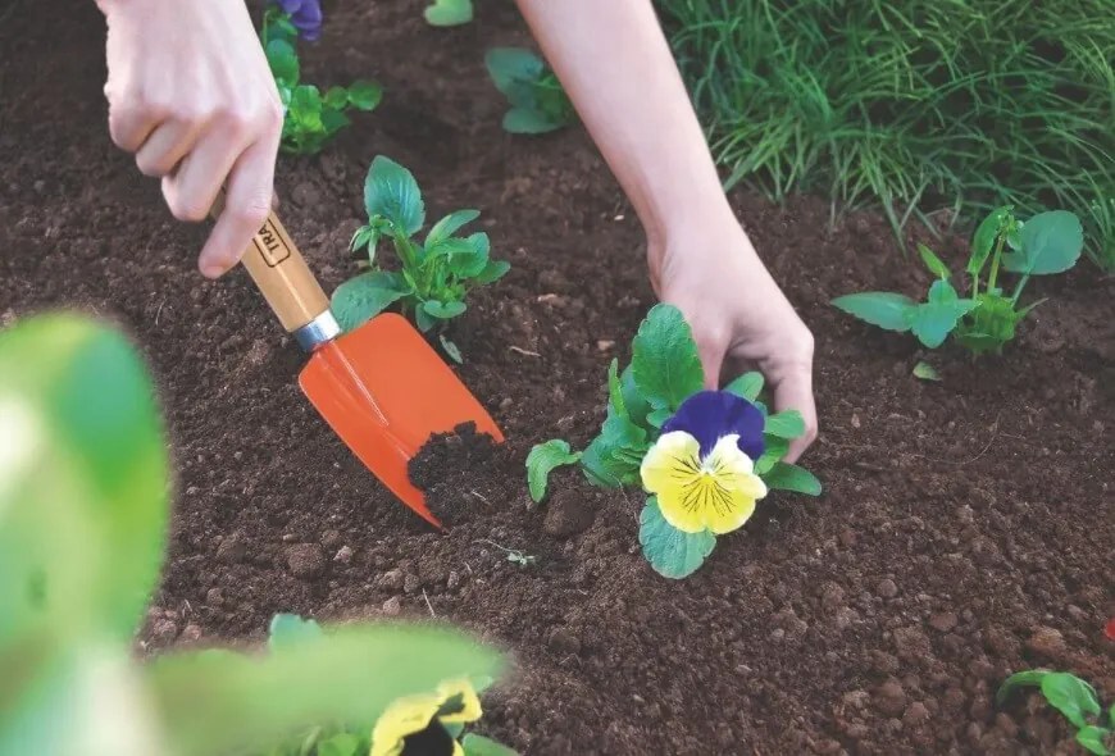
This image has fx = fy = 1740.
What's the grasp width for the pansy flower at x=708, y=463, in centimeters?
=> I'd estimate 5.7cm.
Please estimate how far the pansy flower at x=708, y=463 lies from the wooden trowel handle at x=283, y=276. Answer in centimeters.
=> About 25.1cm, straight-line.
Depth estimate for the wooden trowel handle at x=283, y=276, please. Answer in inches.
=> Estimated at 35.9in.
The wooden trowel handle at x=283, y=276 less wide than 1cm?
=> No.
